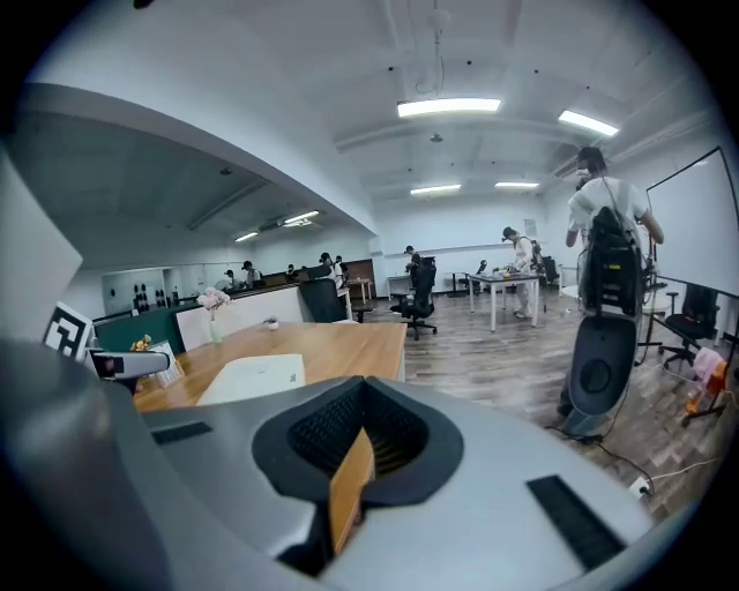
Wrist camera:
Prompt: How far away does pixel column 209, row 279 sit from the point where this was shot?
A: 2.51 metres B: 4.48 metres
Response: B

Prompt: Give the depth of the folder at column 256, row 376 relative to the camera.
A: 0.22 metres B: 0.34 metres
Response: B

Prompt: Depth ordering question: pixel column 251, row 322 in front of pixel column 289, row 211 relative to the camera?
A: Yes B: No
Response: A

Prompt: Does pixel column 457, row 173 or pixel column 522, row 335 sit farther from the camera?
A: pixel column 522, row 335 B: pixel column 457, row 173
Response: B

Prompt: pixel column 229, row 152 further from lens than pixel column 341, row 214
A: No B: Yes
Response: A

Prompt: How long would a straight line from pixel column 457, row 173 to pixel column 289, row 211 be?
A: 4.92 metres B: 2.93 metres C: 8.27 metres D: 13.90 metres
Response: A

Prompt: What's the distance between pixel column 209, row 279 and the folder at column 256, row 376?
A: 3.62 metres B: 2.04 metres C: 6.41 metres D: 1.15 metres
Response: C

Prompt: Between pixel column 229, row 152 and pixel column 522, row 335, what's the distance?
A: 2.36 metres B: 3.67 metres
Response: B

